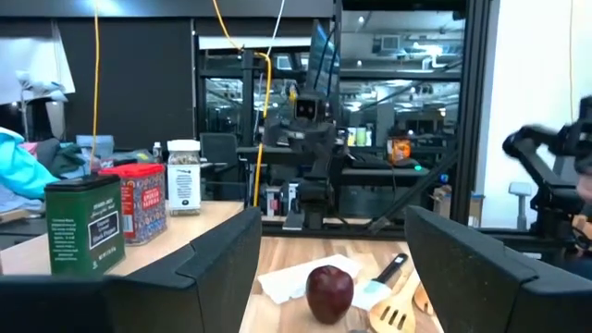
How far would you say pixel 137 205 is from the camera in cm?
33.0

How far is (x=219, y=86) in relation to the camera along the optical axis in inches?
140.96

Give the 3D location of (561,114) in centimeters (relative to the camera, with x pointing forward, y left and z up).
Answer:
(243.6, -215.7, 45.8)

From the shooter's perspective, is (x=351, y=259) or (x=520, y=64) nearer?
(x=351, y=259)

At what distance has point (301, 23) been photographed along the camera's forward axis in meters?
3.022

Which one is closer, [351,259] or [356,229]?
[351,259]

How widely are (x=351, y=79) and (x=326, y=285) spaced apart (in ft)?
11.966

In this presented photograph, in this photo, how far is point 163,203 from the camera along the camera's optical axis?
0.386 meters

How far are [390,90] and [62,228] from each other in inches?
153.51

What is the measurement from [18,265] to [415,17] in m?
4.437

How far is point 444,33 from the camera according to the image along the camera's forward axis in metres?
3.830

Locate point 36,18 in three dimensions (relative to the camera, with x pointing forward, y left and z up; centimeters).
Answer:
(318.2, 280.6, 162.6)

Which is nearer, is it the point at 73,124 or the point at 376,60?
the point at 73,124

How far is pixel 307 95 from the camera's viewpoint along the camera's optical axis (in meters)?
0.578

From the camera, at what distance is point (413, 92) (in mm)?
3732

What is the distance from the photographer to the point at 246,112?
1296mm

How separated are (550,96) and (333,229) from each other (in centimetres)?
269.7

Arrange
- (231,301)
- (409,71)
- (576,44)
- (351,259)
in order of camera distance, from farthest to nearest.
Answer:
(409,71) > (576,44) > (351,259) > (231,301)

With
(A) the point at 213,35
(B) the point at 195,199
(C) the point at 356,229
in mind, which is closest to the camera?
(B) the point at 195,199

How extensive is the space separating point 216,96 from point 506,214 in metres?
3.261

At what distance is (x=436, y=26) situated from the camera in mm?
3818

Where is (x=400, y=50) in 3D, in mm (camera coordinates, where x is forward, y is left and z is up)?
(3857, -1312, 1546)

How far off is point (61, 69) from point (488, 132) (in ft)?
14.548
